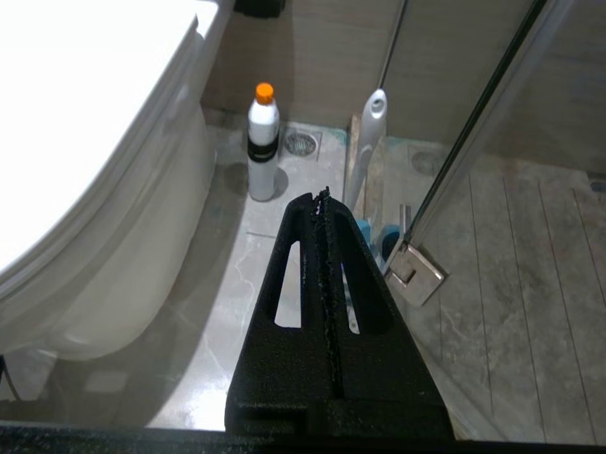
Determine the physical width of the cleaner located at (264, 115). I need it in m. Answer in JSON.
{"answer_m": 0.057}
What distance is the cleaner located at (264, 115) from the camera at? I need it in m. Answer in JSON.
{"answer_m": 0.702}
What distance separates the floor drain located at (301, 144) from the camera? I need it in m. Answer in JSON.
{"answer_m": 0.946}
